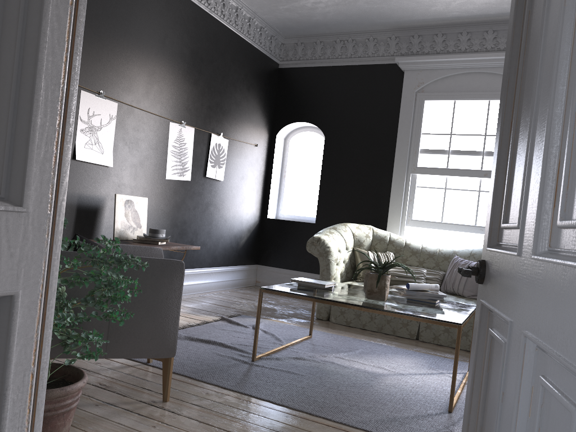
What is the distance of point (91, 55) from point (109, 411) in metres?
3.43

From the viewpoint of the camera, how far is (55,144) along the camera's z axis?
40.3 inches

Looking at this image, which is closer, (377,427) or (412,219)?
(377,427)

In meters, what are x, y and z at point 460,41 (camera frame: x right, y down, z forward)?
(2.30, -2.46, 6.65)

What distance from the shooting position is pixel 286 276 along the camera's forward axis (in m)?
7.68

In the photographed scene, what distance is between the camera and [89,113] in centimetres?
471

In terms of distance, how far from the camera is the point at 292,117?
25.5 feet

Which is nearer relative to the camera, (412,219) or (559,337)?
(559,337)

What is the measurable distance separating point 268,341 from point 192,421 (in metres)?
1.85

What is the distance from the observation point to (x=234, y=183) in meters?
7.11

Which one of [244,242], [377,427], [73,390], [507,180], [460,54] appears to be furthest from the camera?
[244,242]

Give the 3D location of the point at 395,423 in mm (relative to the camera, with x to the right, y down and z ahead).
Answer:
(611, 1120, 2831)

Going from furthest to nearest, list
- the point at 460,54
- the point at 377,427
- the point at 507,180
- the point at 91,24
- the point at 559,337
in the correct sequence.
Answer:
the point at 460,54
the point at 91,24
the point at 377,427
the point at 507,180
the point at 559,337

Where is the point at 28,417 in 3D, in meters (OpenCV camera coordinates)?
(-0.54, 0.40, 1.03)

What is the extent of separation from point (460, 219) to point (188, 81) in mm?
3878

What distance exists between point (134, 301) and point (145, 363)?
0.94 m

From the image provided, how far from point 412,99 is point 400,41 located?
0.90 metres

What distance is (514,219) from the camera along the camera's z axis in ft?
4.48

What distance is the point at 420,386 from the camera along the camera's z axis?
11.7ft

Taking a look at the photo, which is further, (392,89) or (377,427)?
(392,89)

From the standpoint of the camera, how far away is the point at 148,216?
5594 millimetres

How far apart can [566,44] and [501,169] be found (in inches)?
21.0

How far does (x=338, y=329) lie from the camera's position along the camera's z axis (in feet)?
17.3
